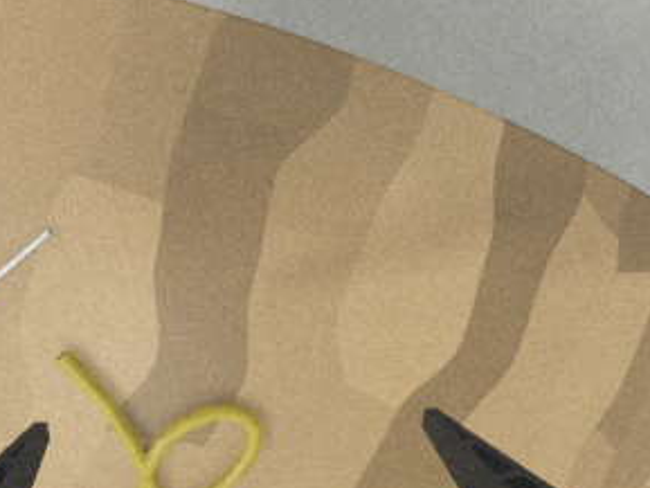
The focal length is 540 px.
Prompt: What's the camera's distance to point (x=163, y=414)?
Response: 7.4 inches.

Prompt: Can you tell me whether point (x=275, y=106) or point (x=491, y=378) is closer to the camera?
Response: Point (x=275, y=106).

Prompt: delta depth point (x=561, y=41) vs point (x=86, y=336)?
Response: 28.4 inches.

